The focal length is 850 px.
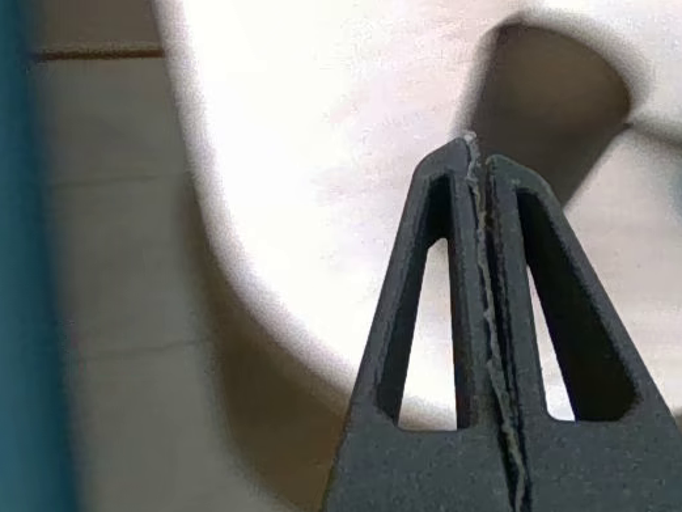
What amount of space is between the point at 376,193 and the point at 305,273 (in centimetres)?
7.4

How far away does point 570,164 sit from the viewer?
38.6cm

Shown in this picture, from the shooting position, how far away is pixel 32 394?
2.381 ft

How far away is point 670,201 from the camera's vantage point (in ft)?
1.719

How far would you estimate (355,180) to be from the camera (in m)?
0.481

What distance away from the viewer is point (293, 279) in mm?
426

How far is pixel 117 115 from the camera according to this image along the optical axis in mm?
1626

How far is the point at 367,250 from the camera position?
0.447m

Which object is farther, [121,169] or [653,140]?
[121,169]

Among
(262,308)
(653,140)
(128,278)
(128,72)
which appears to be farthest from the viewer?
(128,72)

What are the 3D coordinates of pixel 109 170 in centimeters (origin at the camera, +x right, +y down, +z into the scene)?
(-40.6, -15.4, 153.4)

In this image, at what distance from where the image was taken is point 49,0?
1.620 meters

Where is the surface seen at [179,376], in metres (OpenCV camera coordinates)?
(-0.230, 0.172, 1.270)

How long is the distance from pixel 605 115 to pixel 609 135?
13 millimetres

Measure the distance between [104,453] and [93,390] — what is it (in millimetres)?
96

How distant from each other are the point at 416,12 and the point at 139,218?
0.961m

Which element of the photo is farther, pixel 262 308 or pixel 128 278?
pixel 128 278
